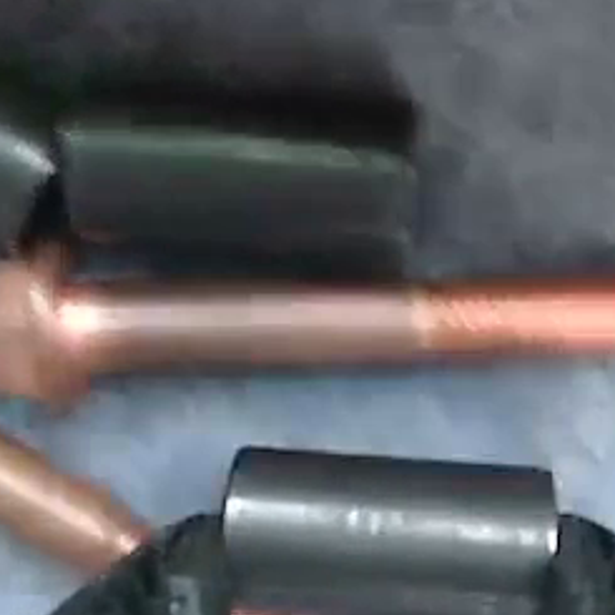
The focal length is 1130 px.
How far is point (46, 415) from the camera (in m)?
0.137
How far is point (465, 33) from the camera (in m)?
0.128
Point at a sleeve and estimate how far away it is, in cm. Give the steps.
Pixel: (385, 528)
Edge pixels: (222, 528), (555, 553)
Size in pixels = sqrt((555 - 222)^2 + (553 - 528)^2) = 334 px
Actual size: about 3.3 cm
Distance = focal length * actual size / size in pixels = 1130 * 3.3 / 334 = 11.2 cm
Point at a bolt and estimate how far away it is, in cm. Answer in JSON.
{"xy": [340, 322], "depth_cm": 12.0}
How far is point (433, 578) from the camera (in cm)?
11.4
